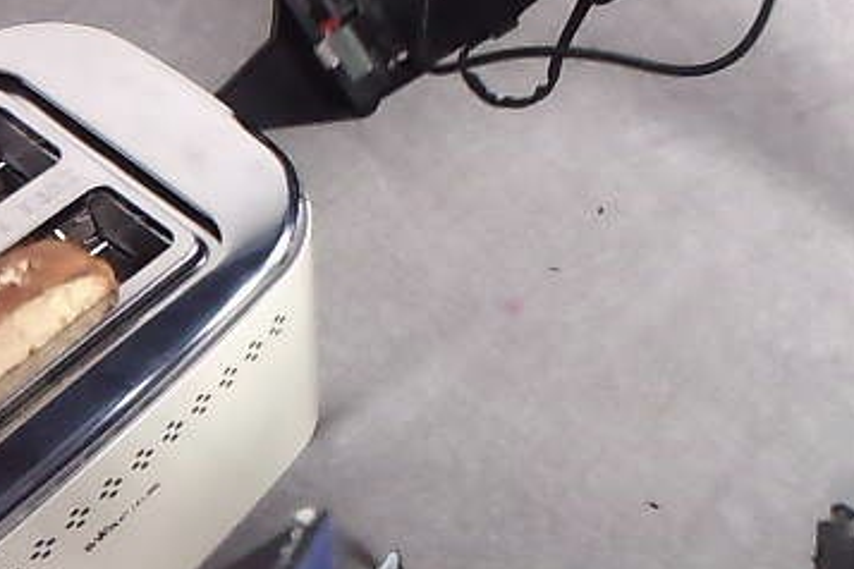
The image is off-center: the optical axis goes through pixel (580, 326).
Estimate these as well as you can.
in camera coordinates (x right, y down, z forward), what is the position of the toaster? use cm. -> -16.2, 6.0, 34.4
